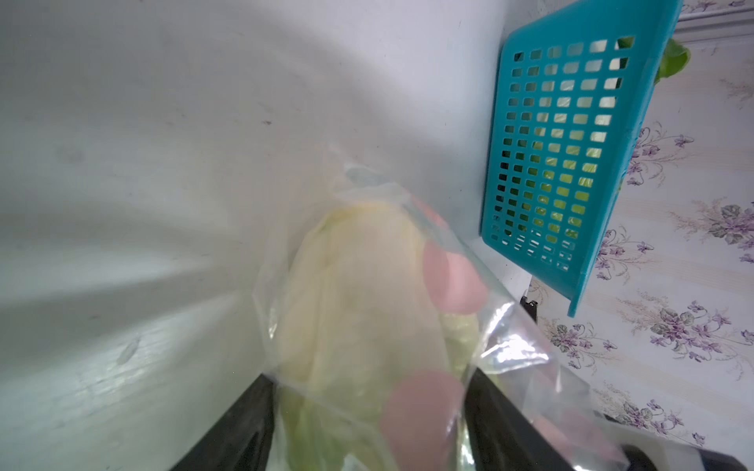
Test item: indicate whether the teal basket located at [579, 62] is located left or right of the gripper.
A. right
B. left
A
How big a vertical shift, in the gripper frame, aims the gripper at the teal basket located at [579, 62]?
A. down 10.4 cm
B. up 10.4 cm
B
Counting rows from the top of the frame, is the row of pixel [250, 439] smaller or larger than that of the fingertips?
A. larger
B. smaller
A
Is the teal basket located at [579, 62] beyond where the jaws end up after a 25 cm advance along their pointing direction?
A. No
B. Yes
A
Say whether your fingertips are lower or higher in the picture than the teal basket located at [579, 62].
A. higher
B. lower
B
